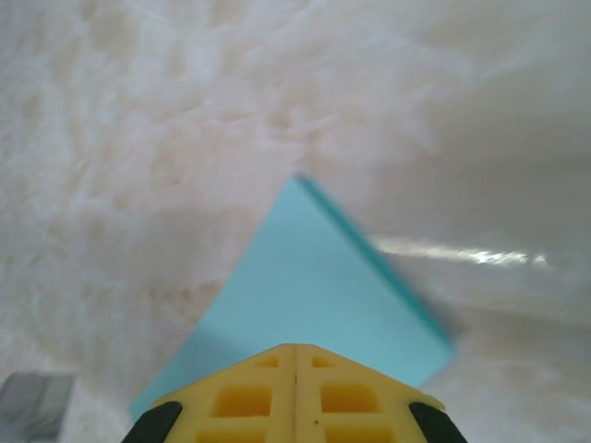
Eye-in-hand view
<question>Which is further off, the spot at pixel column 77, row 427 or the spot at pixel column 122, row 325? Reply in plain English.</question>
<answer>The spot at pixel column 77, row 427 is farther.</answer>
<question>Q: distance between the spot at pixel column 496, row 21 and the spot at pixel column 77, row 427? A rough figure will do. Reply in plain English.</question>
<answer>Straight line: 38 cm.</answer>
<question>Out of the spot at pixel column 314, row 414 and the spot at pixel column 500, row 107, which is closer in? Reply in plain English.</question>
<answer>The spot at pixel column 314, row 414, by the look of it.</answer>
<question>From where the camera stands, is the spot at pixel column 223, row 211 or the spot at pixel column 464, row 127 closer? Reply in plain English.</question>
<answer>the spot at pixel column 464, row 127</answer>
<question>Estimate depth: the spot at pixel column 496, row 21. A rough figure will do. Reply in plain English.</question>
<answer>The spot at pixel column 496, row 21 sits about 12 cm away.</answer>
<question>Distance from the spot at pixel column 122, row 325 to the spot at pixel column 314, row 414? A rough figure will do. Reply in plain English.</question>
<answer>Best guess: 24 cm.</answer>
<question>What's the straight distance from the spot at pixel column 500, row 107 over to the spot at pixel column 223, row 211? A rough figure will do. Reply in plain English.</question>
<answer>About 13 cm, straight-line.</answer>
